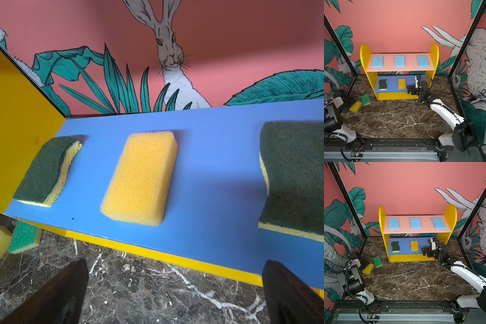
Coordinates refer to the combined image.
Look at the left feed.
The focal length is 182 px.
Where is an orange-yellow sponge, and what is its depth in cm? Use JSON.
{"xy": [140, 180], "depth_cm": 21.2}
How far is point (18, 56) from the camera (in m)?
0.566
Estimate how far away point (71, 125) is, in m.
0.377
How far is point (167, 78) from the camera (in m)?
0.480
